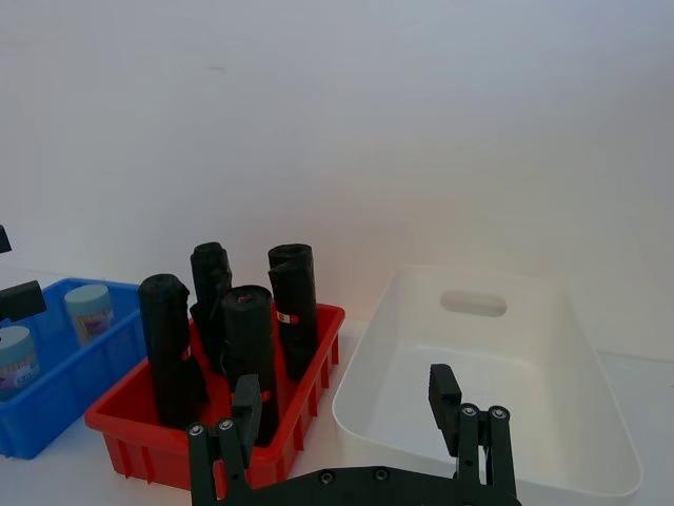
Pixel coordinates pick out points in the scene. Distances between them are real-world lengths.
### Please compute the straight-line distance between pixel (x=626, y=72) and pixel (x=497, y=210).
Close to 18.8 cm.

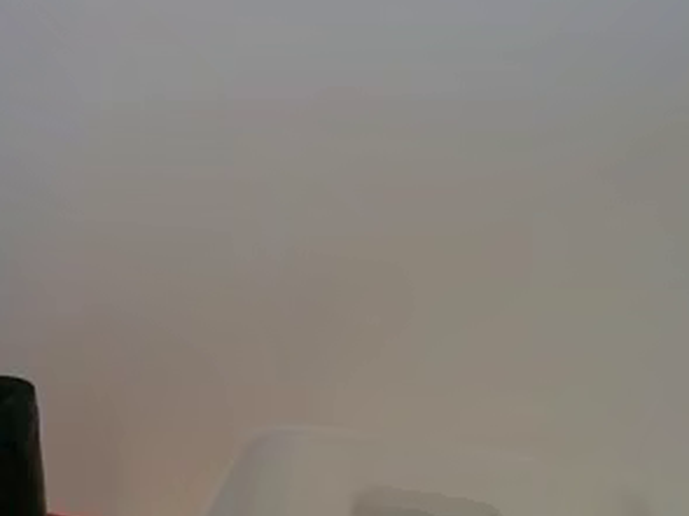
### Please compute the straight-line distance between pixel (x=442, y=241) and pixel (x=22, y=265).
Close to 23.7 cm.

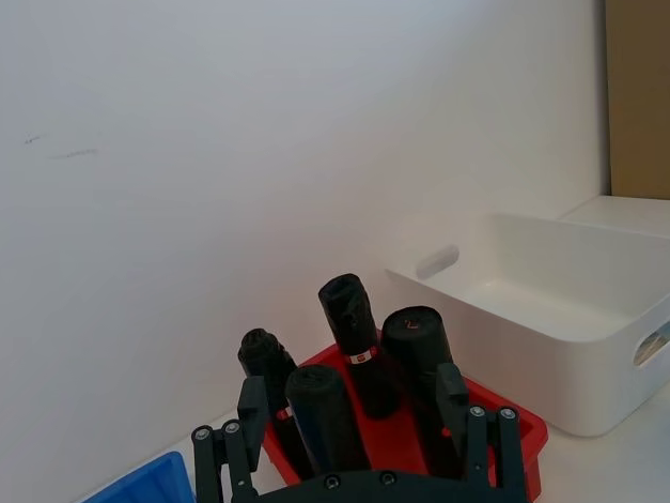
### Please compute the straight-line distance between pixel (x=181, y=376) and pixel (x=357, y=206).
Close to 31.3 cm.

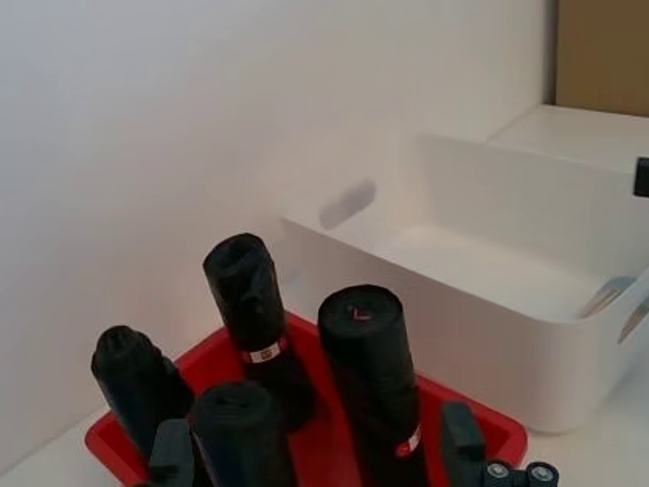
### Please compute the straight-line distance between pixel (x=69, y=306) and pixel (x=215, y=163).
Close to 17.8 cm.

